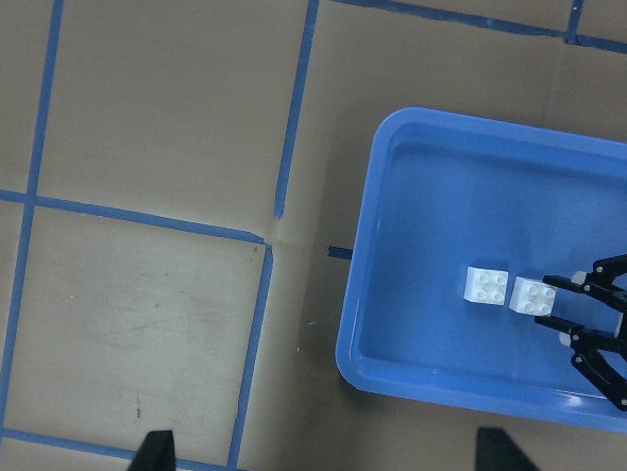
1. What is the forward (approach-axis) distance from the jaw tips to the block at (486, 284)? Roughly is fine.
0.31 m
2. Checking alignment with the block at (486, 284): does the arm go left or right?
Right
